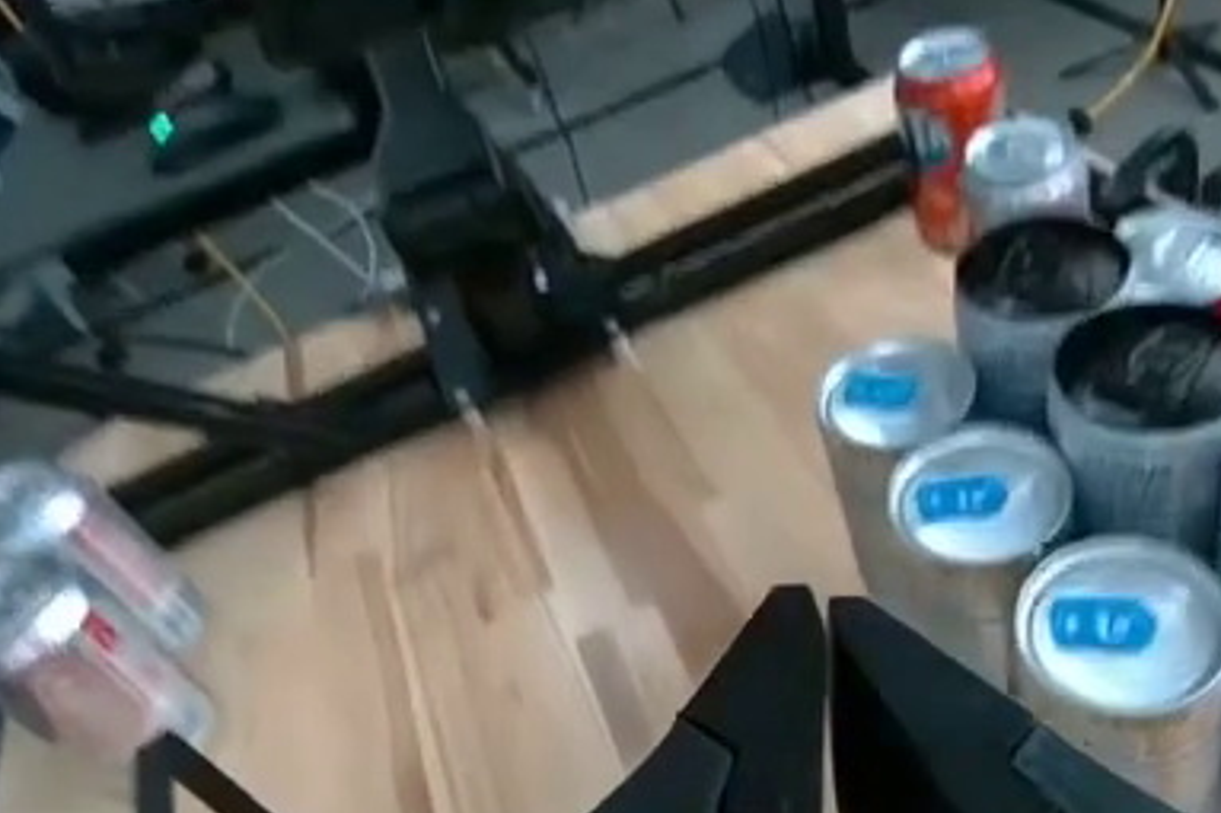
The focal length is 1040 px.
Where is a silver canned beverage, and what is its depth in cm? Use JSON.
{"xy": [977, 486], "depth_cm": 29.7}
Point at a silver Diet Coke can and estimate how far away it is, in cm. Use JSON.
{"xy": [36, 505], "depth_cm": 51.1}
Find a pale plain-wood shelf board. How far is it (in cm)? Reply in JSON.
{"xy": [454, 658], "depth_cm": 53.8}
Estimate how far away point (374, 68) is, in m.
0.595
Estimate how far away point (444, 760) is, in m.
0.494
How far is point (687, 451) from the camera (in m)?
0.607
